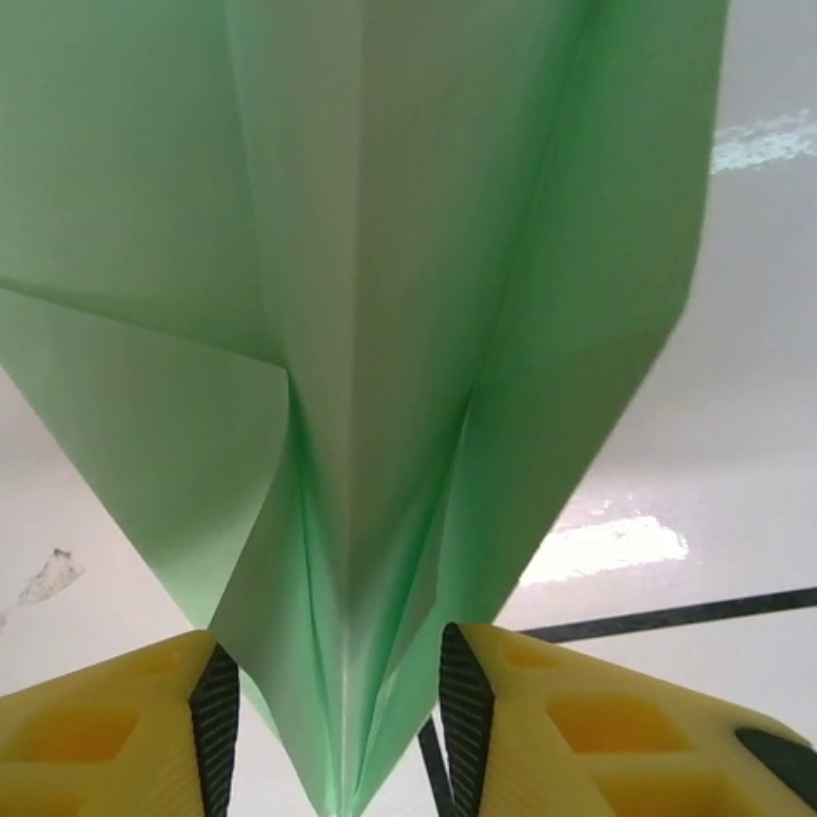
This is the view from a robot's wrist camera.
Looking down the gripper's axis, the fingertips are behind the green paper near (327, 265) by 3 cm.
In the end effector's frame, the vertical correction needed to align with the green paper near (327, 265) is 5 cm up.
